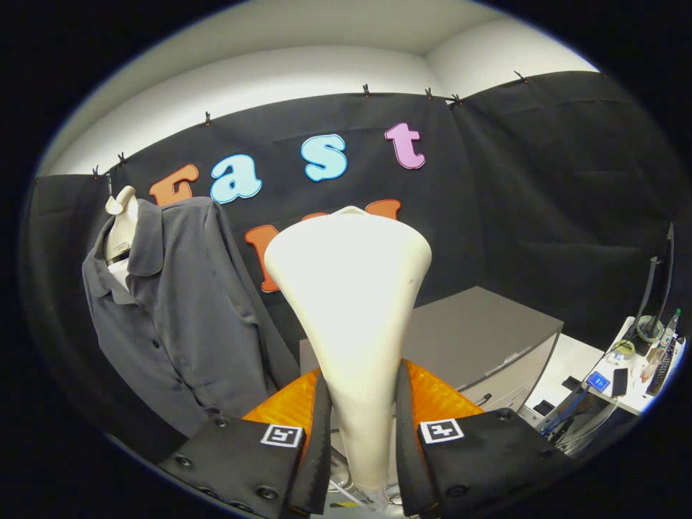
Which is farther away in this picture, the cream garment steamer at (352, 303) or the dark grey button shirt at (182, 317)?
dark grey button shirt
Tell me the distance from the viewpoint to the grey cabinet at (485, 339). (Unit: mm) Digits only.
416
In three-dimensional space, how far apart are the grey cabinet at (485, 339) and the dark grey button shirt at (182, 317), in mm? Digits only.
589
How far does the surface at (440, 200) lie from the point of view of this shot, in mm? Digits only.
1132
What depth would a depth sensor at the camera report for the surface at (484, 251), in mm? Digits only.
1192
